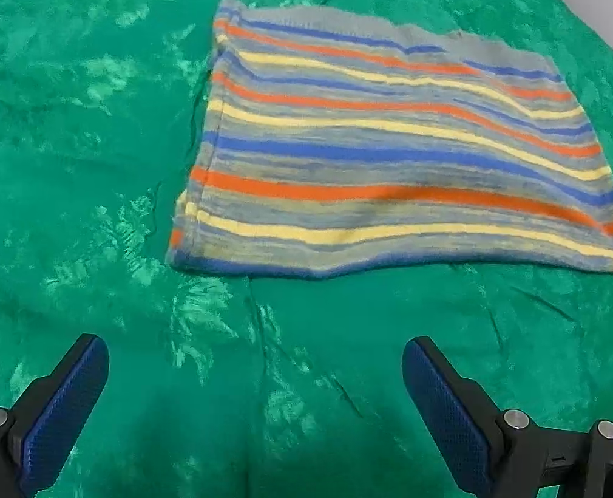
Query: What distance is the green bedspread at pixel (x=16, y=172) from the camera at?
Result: The green bedspread at pixel (x=16, y=172) sits about 0.205 meters away.
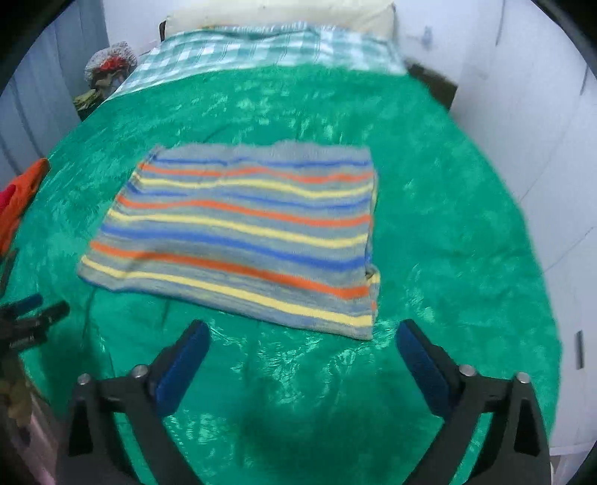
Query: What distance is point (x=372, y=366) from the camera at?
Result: Point (x=372, y=366) sits about 0.178 meters away.
